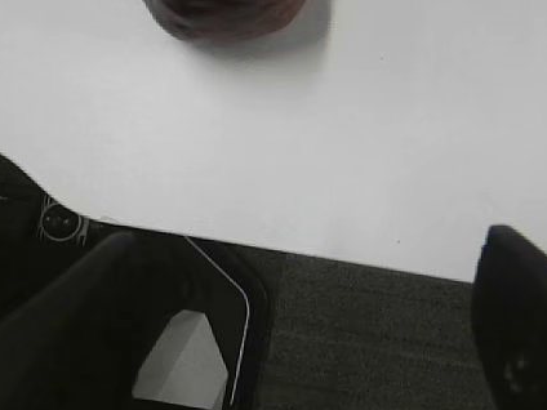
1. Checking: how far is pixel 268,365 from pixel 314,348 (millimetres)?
73
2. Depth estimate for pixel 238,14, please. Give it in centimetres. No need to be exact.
22
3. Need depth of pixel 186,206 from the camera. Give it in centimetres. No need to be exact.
29
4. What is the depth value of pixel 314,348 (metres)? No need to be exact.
0.99
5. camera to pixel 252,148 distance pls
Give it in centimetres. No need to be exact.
28
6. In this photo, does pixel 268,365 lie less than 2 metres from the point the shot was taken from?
Yes
